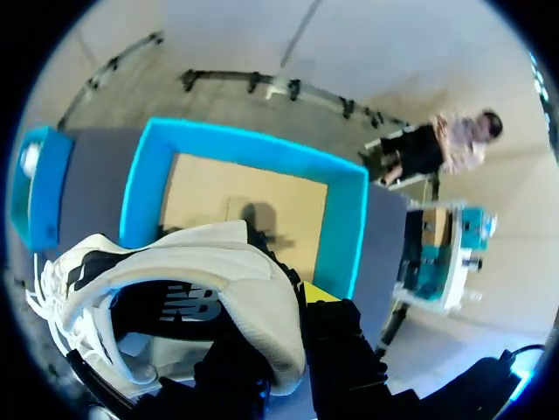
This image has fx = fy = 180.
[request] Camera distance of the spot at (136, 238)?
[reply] That's 8 inches.
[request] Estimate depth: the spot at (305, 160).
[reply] About 12 inches from the camera.
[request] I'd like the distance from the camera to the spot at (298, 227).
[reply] Looks like 16 inches.
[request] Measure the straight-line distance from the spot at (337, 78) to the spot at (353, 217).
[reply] About 51 inches.
